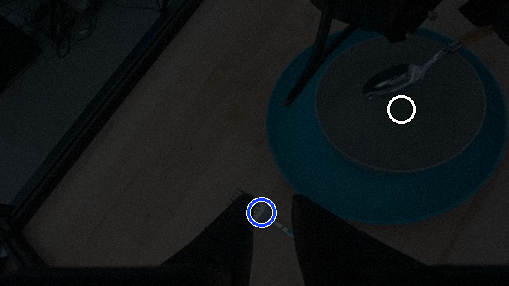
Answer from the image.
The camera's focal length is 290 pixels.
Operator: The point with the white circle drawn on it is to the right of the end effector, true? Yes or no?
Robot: Yes.
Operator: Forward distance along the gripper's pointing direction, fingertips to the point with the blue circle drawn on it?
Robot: About 20.9 cm.
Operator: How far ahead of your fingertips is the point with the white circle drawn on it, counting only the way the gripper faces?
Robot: About 24.0 cm.
